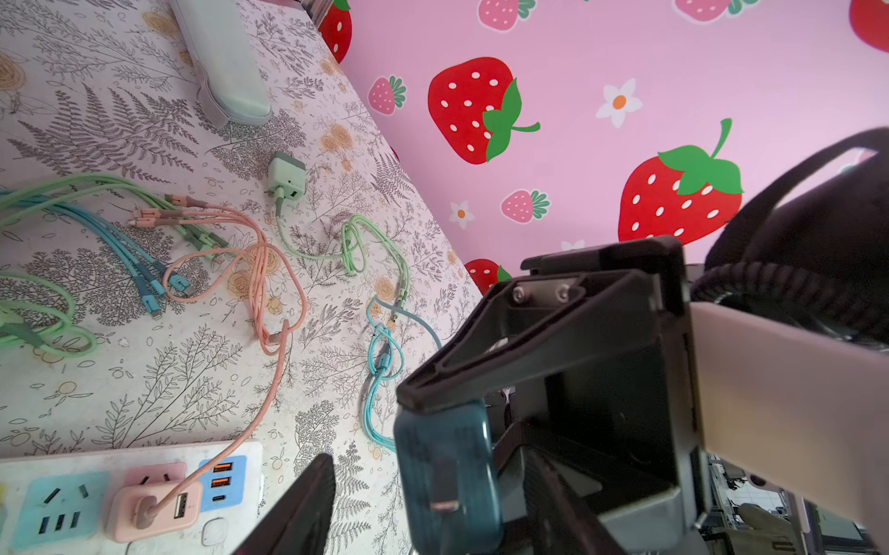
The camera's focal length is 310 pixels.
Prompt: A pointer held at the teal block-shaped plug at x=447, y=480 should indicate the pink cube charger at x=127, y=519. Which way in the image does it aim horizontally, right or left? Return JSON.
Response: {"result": "left"}

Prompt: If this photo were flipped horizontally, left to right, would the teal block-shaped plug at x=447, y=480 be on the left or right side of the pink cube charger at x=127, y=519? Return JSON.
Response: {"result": "left"}

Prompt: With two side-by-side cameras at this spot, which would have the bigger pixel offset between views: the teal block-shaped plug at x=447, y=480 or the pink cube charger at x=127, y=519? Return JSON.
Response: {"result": "the teal block-shaped plug"}

